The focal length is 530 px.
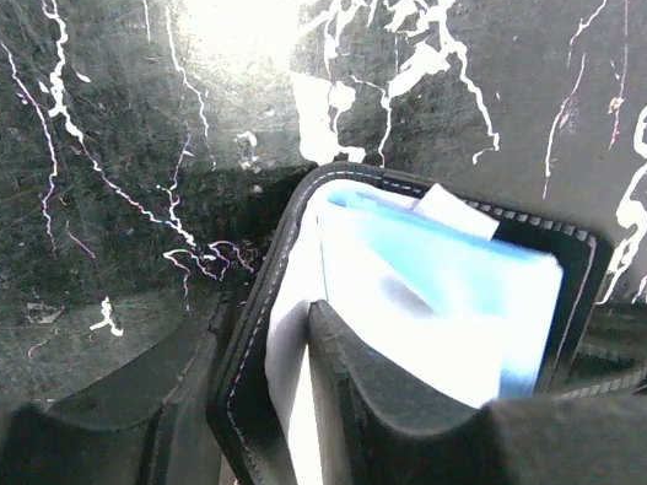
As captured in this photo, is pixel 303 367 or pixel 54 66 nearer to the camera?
pixel 54 66

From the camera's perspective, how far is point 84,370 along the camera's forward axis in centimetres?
15.9

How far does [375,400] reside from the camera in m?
0.08

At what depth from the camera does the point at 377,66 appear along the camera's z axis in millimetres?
142

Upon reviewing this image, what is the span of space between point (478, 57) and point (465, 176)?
41 millimetres

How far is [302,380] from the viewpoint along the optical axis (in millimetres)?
141

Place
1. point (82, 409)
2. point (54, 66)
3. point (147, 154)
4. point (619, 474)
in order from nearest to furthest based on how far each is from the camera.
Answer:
point (619, 474), point (82, 409), point (54, 66), point (147, 154)

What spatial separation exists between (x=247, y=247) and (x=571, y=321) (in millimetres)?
93

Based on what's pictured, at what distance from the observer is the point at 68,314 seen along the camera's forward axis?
0.14 m

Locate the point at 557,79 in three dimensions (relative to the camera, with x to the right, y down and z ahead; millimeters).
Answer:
(73, -51, 173)

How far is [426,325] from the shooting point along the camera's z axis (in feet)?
0.48

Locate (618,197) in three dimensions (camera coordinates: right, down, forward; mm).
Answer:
(120, -19, 227)

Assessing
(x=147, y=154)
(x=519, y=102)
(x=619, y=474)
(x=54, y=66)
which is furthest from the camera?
(x=519, y=102)

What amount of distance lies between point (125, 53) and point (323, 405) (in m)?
0.09

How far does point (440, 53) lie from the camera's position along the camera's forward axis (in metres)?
0.15

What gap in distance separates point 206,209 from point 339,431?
8.4 cm

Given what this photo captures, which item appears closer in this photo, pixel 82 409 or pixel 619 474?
pixel 619 474

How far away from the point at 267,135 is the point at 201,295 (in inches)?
2.15

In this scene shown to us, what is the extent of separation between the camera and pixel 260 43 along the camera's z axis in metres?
0.12

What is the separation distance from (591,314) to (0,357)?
6.51 inches

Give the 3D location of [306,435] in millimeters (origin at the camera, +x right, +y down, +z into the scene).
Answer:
(-5, 52, 143)

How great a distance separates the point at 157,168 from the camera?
0.431 feet

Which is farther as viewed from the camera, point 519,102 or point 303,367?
point 519,102
